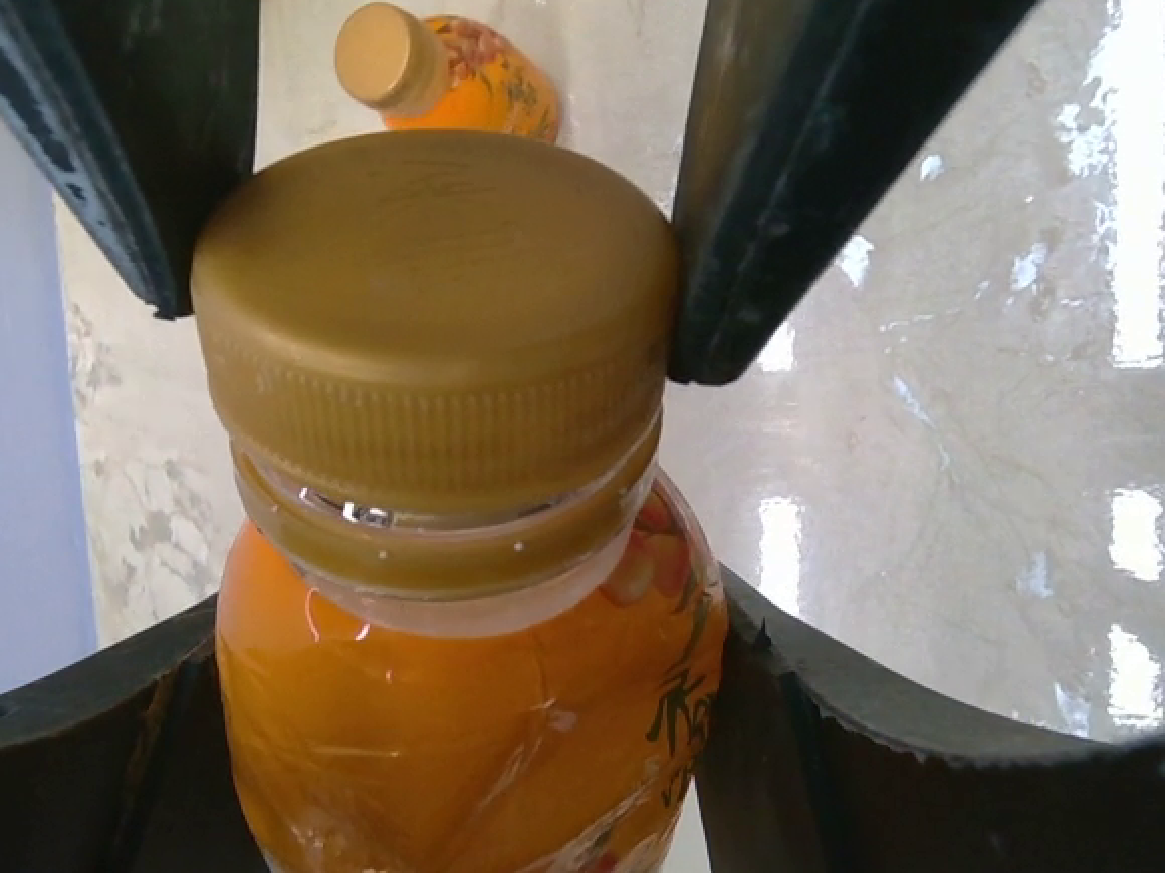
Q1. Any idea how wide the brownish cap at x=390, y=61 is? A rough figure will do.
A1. The breadth of the brownish cap at x=390, y=61 is about 46 millimetres.

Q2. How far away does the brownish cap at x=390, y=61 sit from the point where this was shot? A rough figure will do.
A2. The distance from the camera to the brownish cap at x=390, y=61 is 310 millimetres.

